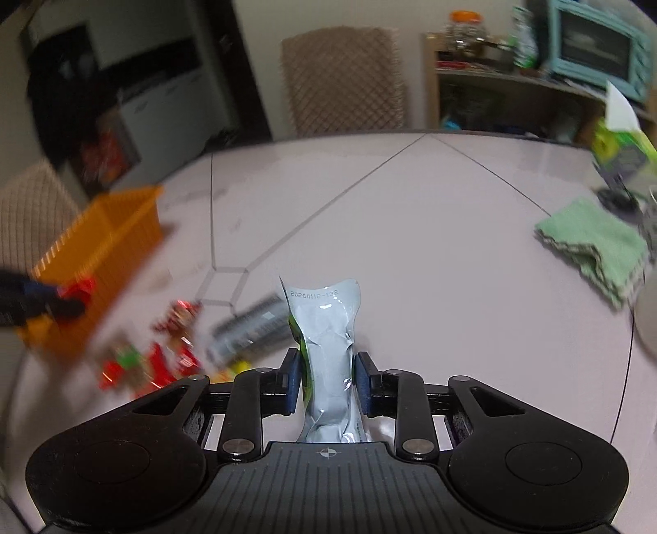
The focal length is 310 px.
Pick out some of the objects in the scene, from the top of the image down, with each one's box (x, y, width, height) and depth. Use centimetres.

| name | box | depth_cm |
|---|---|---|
| woven chair | [281, 27, 123, 109] | 90.9 |
| wooden shelf | [424, 33, 233, 114] | 90.1 |
| orange box | [19, 186, 144, 176] | 42.8 |
| red candy wrapper | [57, 277, 39, 29] | 19.6 |
| gray cylindrical object | [207, 295, 87, 72] | 22.3 |
| red candy wrapper | [152, 300, 50, 35] | 25.2 |
| red candy wrapper | [137, 343, 39, 54] | 20.4 |
| red candy wrapper | [176, 347, 27, 30] | 21.6 |
| red candy wrapper | [99, 360, 27, 30] | 21.7 |

